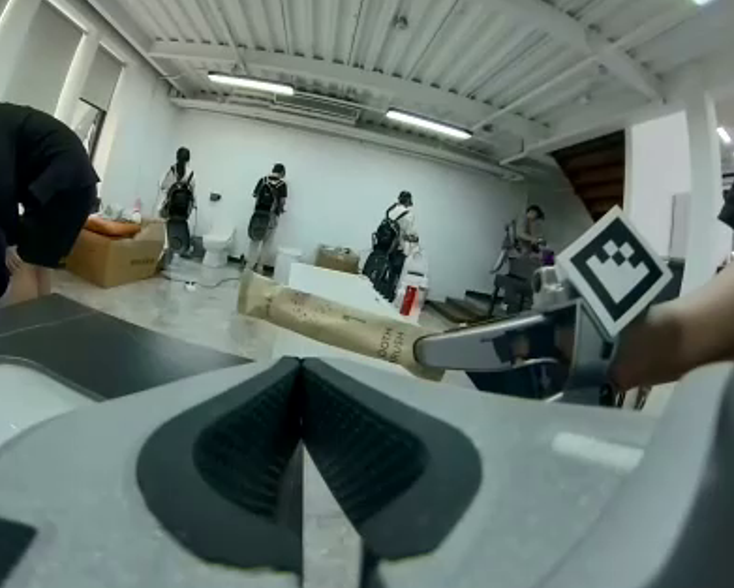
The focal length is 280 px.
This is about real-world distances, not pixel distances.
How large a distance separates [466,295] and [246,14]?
209.06 inches

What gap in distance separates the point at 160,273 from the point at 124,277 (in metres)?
0.675

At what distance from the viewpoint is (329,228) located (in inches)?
176.04

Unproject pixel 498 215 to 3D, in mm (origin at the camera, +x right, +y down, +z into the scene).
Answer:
(2399, -1306, 4942)

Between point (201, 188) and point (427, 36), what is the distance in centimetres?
398.0

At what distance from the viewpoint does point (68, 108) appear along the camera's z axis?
4.870ft

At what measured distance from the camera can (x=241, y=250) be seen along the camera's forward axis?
4.314 m

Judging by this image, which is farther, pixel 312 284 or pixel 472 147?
pixel 472 147

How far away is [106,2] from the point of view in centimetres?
107.1

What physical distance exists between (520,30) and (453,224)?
3.246 metres

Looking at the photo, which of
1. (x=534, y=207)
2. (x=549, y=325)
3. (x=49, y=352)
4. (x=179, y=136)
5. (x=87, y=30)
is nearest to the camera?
(x=549, y=325)

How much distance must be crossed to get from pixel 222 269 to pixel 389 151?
3.272 metres

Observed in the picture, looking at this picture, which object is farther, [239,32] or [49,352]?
[239,32]

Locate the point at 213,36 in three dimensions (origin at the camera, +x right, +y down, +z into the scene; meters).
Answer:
(-1.685, -2.956, 2.087)

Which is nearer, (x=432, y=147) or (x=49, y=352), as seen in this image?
(x=49, y=352)

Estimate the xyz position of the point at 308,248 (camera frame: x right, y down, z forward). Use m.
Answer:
(-0.928, -0.713, 4.496)

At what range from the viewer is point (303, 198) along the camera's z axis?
4.274 metres

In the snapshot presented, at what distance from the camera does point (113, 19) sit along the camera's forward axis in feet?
4.239

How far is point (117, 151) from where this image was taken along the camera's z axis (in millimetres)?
2489

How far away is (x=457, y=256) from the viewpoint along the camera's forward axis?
16.431 ft

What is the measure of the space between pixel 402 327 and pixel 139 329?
42.3cm

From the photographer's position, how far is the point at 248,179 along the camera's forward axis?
13.278ft

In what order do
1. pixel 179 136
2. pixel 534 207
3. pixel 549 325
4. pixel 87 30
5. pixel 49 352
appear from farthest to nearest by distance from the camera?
pixel 534 207 → pixel 179 136 → pixel 87 30 → pixel 49 352 → pixel 549 325
